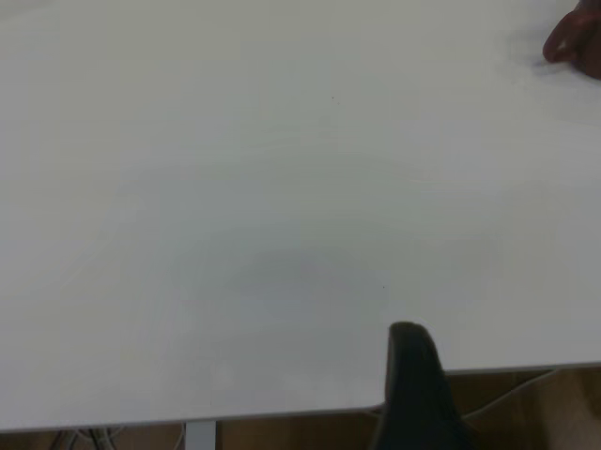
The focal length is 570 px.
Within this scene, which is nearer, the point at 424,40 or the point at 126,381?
the point at 126,381

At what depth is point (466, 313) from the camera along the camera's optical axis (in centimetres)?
46.8

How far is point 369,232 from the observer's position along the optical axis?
501mm

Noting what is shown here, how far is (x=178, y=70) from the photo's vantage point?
57.9cm

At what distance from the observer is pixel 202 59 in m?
0.58

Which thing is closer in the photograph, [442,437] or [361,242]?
[442,437]

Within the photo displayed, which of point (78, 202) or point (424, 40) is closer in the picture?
point (78, 202)

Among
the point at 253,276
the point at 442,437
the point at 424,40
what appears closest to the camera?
the point at 442,437

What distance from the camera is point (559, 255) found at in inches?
19.26

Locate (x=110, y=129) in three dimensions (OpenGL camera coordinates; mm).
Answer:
(-186, 97, -550)

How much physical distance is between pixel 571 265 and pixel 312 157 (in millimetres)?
242

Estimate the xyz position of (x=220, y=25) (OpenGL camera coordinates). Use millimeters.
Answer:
(-90, 216, -604)

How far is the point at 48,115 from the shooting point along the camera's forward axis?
55.8 cm

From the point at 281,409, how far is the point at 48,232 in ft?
0.83

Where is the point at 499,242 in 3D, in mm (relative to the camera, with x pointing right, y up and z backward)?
(164, -9, -495)

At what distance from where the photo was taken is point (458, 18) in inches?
23.75

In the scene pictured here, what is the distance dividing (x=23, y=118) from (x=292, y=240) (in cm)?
28.9

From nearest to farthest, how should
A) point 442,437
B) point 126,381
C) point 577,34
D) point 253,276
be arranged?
1. point 442,437
2. point 126,381
3. point 253,276
4. point 577,34

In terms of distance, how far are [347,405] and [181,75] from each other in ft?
1.17

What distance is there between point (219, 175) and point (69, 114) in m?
0.16

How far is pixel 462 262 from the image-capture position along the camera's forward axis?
19.18 inches

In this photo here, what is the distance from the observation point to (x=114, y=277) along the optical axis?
0.49m

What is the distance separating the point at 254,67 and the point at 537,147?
0.928ft
